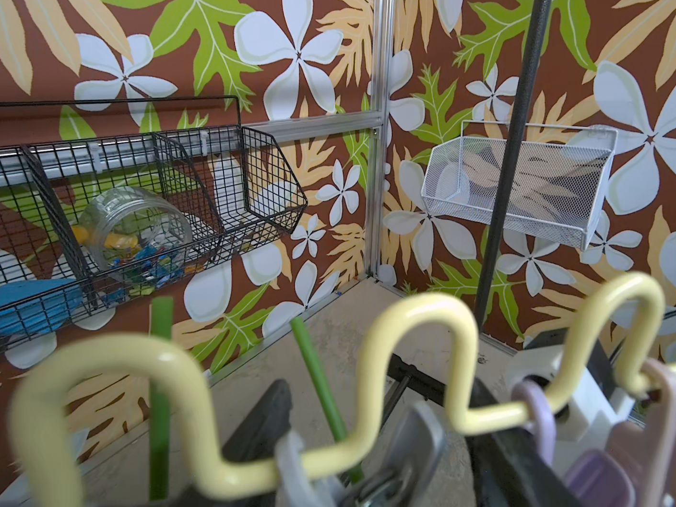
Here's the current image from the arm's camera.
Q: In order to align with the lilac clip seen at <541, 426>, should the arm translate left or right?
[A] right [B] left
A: [A] right
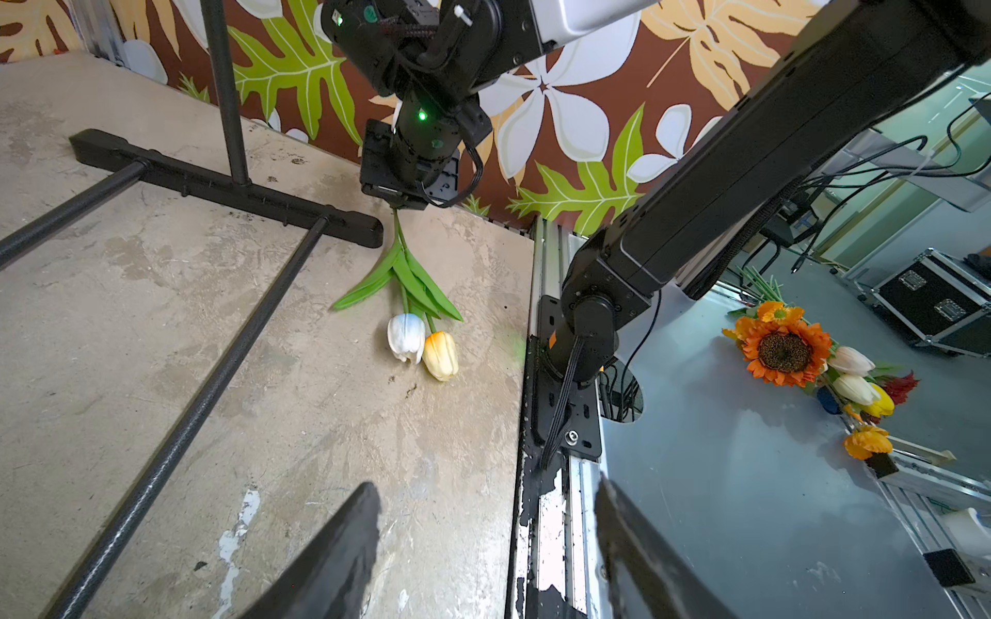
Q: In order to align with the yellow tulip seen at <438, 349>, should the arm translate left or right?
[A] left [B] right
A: [A] left
